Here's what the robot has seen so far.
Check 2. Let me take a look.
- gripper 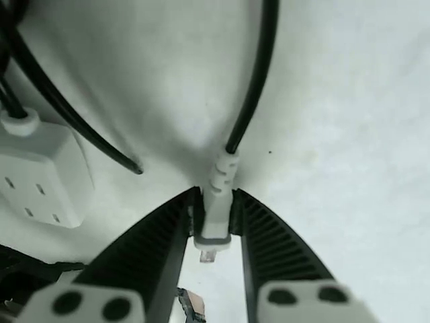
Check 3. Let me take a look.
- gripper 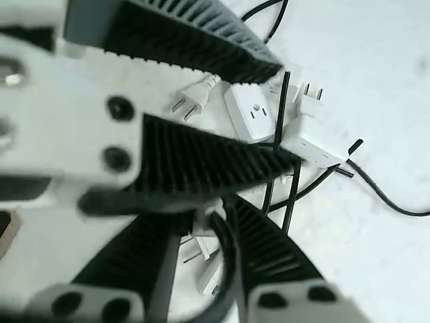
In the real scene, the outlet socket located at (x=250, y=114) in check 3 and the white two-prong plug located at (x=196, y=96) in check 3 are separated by 51 millimeters, point to point.
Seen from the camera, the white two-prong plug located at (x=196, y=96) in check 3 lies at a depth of 264 millimeters.
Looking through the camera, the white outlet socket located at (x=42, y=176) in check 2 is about 110 millimeters away.
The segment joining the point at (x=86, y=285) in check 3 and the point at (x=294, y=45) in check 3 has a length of 296 millimeters.
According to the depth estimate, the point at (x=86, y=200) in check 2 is 138 millimeters from the camera.
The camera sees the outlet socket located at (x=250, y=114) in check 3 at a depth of 246 millimeters.
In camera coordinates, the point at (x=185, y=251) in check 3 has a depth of 233 millimeters.
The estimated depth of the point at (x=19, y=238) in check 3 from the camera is 217 millimeters.
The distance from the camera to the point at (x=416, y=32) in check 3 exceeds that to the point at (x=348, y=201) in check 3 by 77 millimeters.
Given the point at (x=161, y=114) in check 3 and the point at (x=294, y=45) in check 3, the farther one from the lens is the point at (x=294, y=45) in check 3.
